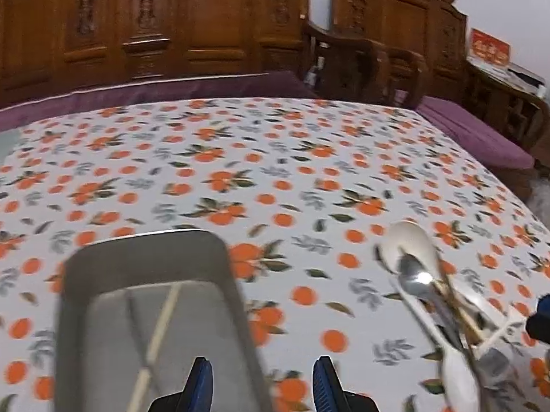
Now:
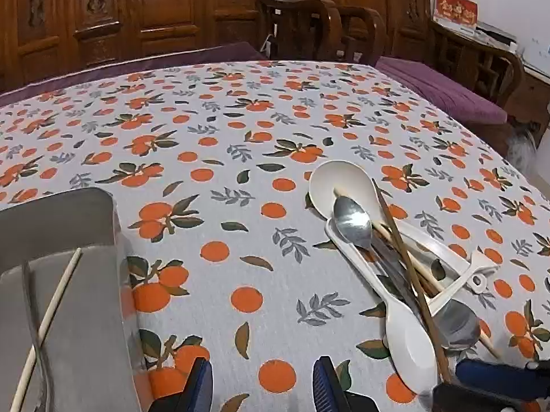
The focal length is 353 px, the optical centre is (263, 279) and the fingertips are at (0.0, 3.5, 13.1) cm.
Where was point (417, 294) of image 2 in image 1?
[464, 341]
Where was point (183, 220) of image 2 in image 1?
[272, 263]
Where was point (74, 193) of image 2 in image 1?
[187, 233]
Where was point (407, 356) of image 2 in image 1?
[458, 393]
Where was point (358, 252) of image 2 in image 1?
[420, 303]
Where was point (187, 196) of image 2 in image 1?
[272, 240]
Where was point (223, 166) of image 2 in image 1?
[300, 213]
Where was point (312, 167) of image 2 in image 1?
[377, 221]
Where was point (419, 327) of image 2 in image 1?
[468, 370]
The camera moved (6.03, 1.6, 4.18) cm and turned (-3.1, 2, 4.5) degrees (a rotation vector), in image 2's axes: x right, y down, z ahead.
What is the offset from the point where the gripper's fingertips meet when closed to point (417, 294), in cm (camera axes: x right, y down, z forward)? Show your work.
Same point in image 1: (464, 341)
Lens distortion: too large to triangulate
Estimated depth ≈ 23.0 cm
Right of the camera ≈ 10.8 cm
Down from the camera ≈ 1.0 cm
From the fingertips = (right, down, depth) − fingertips = (10.8, 1.0, 23.0) − (0.0, 3.5, 13.1) = (10.8, -2.5, 9.9) cm
Between the fingers? no
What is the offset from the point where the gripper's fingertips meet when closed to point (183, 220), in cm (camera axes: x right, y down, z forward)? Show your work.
Same point in image 1: (272, 263)
Lens distortion: small
Corrected for the turn = (272, 263) rotated by (3.1, -2, -4.5) degrees = (258, 244)
Parallax in x = 258 − 183 = 75 px
Pixels from centre = 258 − 263 = -5 px
Depth = (focal length × move right − pixels from centre × move ahead) ÷ parallax = (353 × 6.03 − (-5) × 4.18) ÷ 75 = (2128.59 − (-20.9)) ÷ 75 = 2149.49 ÷ 75 = 28.7 cm
Right of the camera ≈ -6.7 cm
Down from the camera ≈ -4.9 cm
From the fingertips = (right, down, depth) − fingertips = (-6.7, -4.9, 28.7) − (0.0, 3.5, 13.1) = (-6.7, -8.4, 15.6) cm
Between the fingers? no
